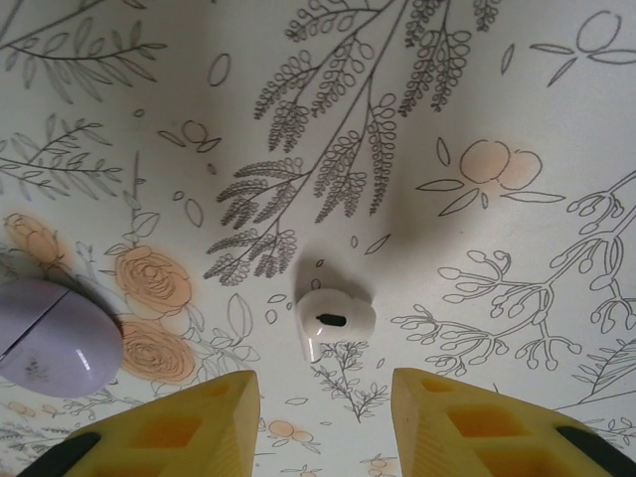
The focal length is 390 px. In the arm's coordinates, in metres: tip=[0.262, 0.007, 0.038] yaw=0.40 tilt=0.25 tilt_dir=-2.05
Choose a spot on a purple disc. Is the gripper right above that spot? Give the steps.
Purple disc: at (51, 338)
Going straight down, the gripper lands at: (336, 336)
Gap right in the picture ≈ -0.086 m
Gap up in the picture ≈ -0.007 m
Picture right, in the arm's axes = (cos(yaw), sin(yaw)) = (cos(0.40), sin(0.40)) = (0.921, 0.389)
Picture up, in the arm's axes = (-sin(yaw), cos(yaw)) = (-0.389, 0.921)
Move = gap right * picture right + gap up * picture up = -0.086 * (0.921, 0.389) + (-0.007) * (-0.389, 0.921) = (-0.076, -0.040) m
Goal = tip + move = (0.262, 0.007) + (-0.076, -0.040) = (0.186, -0.033) m
Length of the move = sqrt((-0.076)^2 + (-0.040)^2) = 0.086 m
Lined up (within 0.02 m)? 0.086 >= 0.02, so no
